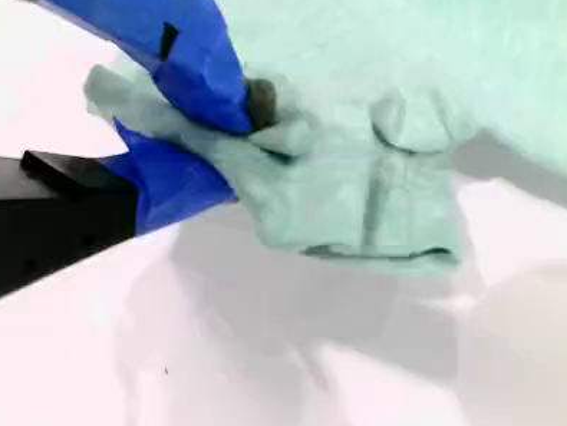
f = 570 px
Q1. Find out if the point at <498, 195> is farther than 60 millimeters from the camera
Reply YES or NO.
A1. YES

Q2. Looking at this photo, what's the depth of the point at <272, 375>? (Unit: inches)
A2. 5.0 inches

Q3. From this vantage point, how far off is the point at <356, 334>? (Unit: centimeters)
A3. 11.4 centimeters

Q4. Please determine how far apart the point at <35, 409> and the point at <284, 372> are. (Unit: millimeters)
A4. 96 millimeters

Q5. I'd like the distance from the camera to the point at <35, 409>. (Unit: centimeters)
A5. 17.3 centimeters

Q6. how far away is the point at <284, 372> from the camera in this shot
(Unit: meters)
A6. 0.124 meters

